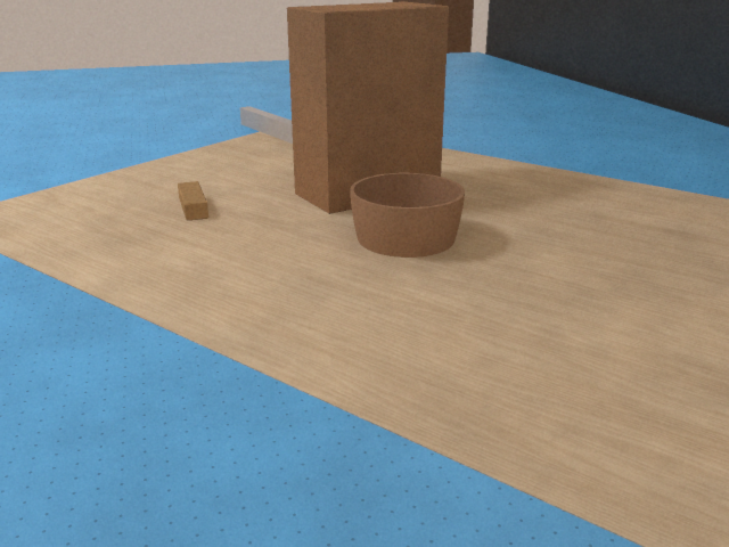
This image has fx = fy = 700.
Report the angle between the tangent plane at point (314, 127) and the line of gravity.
Roughly 0 degrees
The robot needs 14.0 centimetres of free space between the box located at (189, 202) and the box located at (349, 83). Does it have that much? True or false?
False
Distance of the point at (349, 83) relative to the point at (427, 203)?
Roughly 10.8 centimetres
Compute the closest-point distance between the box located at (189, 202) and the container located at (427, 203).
Roughly 11.9 centimetres
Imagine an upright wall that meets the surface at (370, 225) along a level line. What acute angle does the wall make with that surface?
Roughly 7 degrees
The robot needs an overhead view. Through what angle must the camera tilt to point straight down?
Roughly 65 degrees
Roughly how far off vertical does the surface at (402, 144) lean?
Roughly 0 degrees
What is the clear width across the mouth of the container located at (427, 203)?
Roughly 7.6 centimetres
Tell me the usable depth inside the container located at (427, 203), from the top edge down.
Roughly 3.5 centimetres
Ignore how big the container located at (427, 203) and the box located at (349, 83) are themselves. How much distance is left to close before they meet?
Roughly 3.3 centimetres
